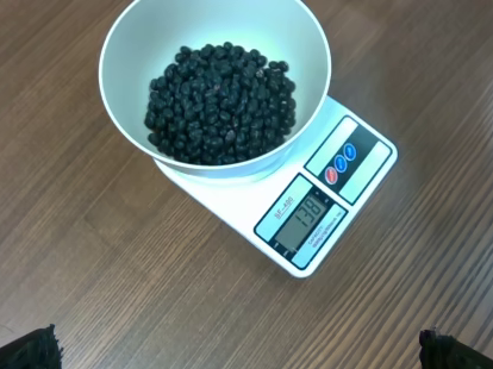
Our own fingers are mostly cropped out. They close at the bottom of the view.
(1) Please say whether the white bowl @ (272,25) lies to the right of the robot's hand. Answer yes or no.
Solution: Yes.
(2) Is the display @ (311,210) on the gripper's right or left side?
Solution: The display @ (311,210)? right.
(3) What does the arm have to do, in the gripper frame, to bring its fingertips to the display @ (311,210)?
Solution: You'd move 55 mm to the right, 71 mm down and 232 mm forward.
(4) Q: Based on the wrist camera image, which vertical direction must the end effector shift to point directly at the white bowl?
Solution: Needs to go up.
